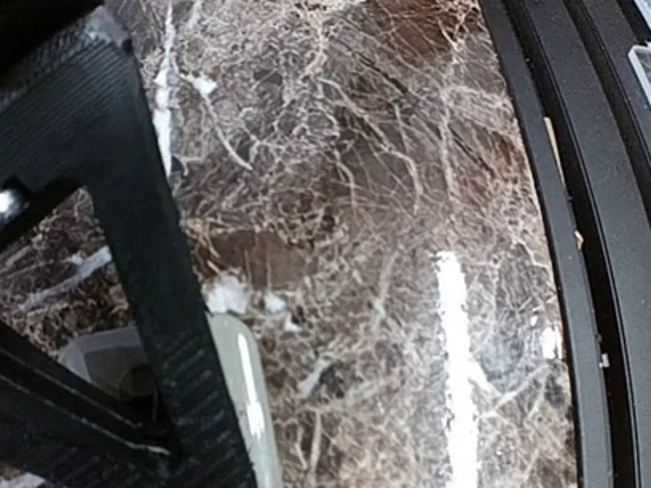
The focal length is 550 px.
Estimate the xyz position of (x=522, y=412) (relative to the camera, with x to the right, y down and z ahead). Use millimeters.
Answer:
(51, 42, 130)

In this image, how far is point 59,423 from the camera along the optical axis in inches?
2.82

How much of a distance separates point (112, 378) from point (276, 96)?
10.1 centimetres

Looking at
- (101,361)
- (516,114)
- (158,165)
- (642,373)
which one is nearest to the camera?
(158,165)

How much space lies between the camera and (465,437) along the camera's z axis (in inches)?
5.01

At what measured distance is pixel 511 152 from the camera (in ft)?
0.54

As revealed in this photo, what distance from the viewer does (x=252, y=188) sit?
0.508 feet

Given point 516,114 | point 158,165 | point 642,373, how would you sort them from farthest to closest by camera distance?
point 516,114 > point 642,373 > point 158,165

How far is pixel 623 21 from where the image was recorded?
197mm

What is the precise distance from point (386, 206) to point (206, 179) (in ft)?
0.17

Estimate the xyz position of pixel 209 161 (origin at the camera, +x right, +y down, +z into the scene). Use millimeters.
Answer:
(-34, -25, 159)

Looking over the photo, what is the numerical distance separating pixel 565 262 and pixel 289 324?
0.08 m

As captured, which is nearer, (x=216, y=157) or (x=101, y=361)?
(x=101, y=361)

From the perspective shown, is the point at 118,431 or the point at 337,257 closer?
the point at 118,431

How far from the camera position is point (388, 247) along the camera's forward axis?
0.15 meters

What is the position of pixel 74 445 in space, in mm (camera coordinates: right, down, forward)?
(-36, 30, 70)

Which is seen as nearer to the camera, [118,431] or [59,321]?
[118,431]

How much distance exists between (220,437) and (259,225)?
0.08m

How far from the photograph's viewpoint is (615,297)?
14.5cm

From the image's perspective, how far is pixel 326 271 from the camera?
5.70 inches

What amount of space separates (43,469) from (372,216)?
10.8 cm

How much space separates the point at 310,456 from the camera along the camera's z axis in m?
0.12

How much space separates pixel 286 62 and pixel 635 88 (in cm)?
13.1
